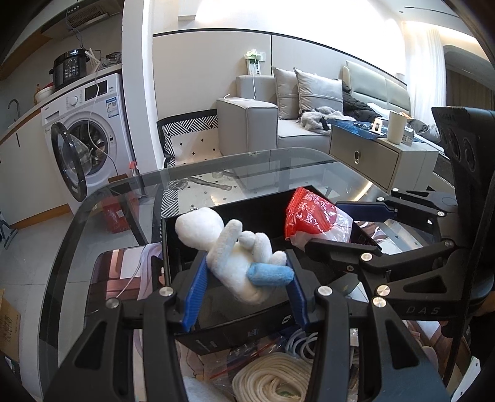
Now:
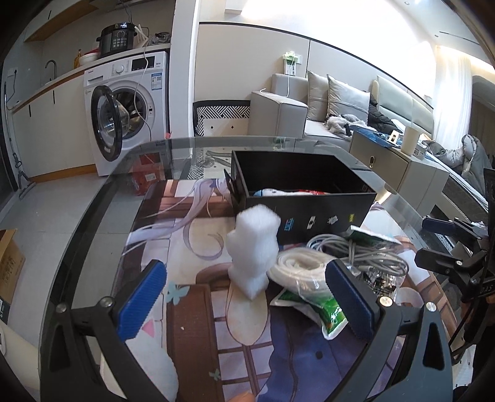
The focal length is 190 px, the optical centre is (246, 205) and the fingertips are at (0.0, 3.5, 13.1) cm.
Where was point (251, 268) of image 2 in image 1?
out of view
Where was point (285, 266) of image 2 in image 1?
[257, 398]
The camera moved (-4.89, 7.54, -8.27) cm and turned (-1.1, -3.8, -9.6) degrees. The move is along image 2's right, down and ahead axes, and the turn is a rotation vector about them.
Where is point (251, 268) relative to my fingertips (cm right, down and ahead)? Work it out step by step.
In image 1: out of view, so can't triangulate
Depth by eye ≈ 14.1 cm
Right of the camera ≈ 0.4 cm
Down from the camera ≈ 4.9 cm
From the fingertips = (right, down, depth) − fingertips = (0.4, 4.9, 14.1) − (0.0, 3.5, 13.1) = (0.4, 1.4, 1.0) cm
Would closing now pinch that exact spot? maybe
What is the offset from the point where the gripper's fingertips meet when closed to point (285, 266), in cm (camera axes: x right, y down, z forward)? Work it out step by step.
In image 1: (257, 398)
Lens distortion: too large to triangulate
Depth by eye ≈ 17.0 cm
Right of the camera ≈ 3.7 cm
Down from the camera ≈ 5.7 cm
From the fingertips = (right, down, depth) − fingertips = (3.7, 5.7, 17.0) − (0.0, 3.5, 13.1) = (3.7, 2.2, 3.9) cm
Would closing now pinch that exact spot? no
